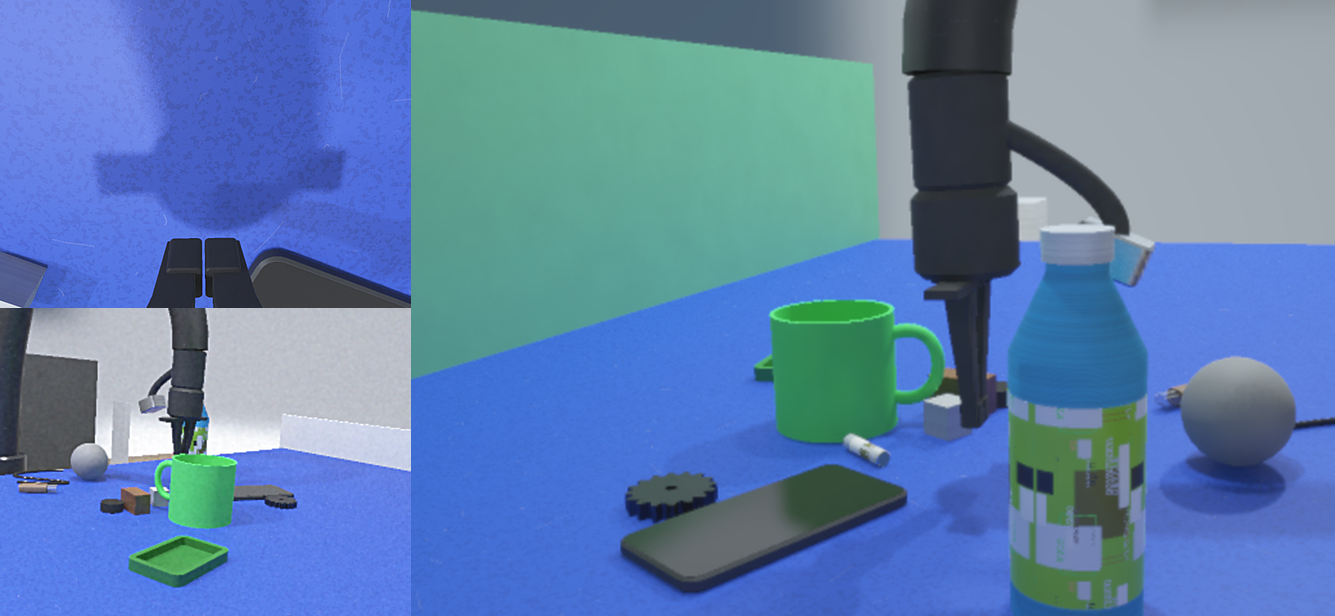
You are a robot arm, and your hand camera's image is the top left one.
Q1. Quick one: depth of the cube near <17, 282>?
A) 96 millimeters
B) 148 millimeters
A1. B

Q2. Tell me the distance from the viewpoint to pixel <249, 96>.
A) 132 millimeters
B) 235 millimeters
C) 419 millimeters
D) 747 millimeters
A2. A

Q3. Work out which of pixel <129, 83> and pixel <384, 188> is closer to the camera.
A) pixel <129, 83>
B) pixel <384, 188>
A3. A

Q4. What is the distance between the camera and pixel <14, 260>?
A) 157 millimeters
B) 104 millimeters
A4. A

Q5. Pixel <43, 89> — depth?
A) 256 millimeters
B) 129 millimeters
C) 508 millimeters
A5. B

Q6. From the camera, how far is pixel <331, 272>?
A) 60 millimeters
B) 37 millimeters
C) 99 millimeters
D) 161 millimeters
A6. D

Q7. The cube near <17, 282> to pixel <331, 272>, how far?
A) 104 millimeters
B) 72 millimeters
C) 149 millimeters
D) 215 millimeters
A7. C

